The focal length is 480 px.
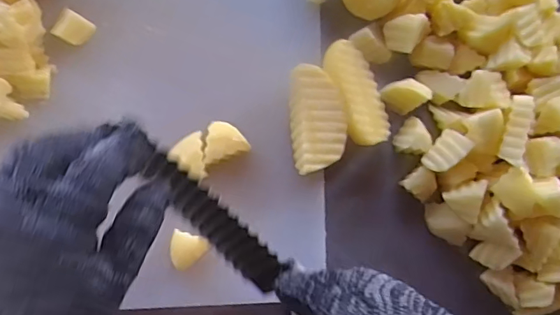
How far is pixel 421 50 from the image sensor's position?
15.19 inches

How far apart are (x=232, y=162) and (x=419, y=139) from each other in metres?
0.145

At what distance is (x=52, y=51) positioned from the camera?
1.156 feet

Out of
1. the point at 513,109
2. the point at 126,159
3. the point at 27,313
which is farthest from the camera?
the point at 513,109

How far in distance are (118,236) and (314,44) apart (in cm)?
21.6

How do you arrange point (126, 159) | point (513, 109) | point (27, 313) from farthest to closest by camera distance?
point (513, 109) > point (126, 159) > point (27, 313)

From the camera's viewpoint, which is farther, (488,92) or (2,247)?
(488,92)

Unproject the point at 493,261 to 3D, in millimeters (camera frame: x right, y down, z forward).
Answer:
(167, 81, 377)

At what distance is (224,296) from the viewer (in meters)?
0.369

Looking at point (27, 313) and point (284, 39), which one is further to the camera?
point (284, 39)

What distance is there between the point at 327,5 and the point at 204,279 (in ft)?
0.777

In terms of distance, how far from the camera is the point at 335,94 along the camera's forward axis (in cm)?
35.5

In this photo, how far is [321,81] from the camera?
1.158 ft

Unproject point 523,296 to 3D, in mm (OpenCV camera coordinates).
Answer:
(190, 108, 377)

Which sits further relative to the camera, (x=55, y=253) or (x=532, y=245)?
(x=532, y=245)

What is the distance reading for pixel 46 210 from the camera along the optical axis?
0.215 m

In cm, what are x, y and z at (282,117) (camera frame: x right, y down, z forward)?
(0.2, -3.1, 36.8)

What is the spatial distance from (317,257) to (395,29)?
0.185 metres

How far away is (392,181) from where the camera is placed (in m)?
0.390

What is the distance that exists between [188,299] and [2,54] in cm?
22.0

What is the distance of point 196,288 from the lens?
36.9 cm

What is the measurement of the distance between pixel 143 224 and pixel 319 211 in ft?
0.529

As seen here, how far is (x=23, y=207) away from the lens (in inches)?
8.50
